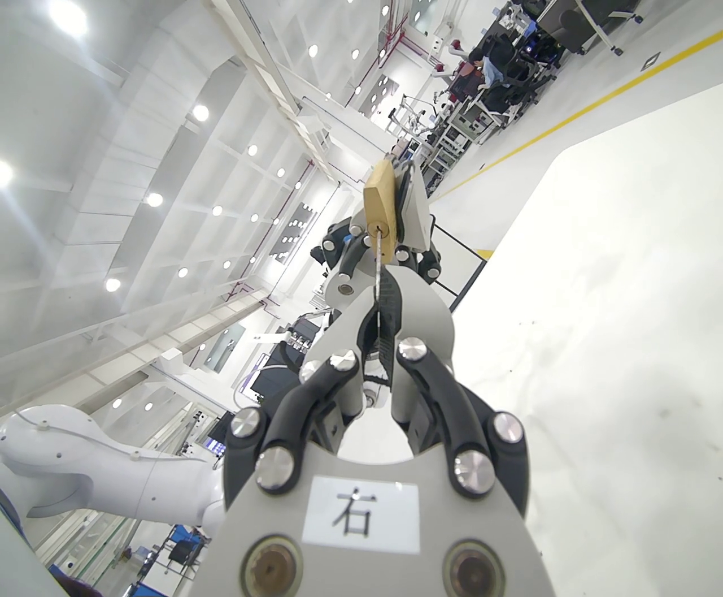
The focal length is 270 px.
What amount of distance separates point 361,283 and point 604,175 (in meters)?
0.41

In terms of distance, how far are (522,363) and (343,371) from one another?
0.33 metres

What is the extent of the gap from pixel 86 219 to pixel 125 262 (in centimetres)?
88.8

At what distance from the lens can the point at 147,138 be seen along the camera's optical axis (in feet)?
9.39

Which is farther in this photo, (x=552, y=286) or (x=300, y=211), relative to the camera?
(x=300, y=211)

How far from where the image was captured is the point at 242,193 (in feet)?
16.51

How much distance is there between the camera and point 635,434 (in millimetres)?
183

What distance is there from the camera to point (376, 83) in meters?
5.90

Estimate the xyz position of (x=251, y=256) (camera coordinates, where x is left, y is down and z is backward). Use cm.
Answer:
(248.8, -68.0, -624.5)

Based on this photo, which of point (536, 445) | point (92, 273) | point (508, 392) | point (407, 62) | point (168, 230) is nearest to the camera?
point (536, 445)

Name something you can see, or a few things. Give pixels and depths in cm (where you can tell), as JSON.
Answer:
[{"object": "keyhole", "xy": [377, 228], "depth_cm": 14.0}, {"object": "key", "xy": [377, 265]}]

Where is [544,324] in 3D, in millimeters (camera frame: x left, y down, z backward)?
(-233, 49, -332)

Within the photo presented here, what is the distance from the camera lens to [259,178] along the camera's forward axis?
521.9cm

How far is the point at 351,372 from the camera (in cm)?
8.5

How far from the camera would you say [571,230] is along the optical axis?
1.222 ft

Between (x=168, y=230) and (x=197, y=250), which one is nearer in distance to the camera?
(x=168, y=230)

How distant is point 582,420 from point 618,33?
369.6 centimetres

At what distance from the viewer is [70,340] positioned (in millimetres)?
3325
